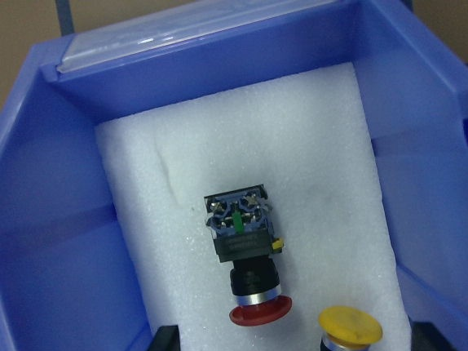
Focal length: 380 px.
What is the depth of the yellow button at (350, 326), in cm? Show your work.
Real span ≈ 3.7 cm
Edge pixels: (320, 326), (381, 326)
Apparent span = 381 - 320 = 61 px
Depth = focal length × real span / apparent span = 380 × 3.7 / 61 = 23.0 cm
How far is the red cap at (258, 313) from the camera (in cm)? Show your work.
Real span ≈ 3.6 cm
Edge pixels: (232, 320), (291, 305)
Apparent span = √((291 - 232)² + (320 - 305)²) = 61 px
Depth = focal length × real span / apparent span = 380 × 3.6 / 61 = 22.4 cm
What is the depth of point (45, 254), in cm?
17.4
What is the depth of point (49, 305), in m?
0.168
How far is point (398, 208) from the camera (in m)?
0.221
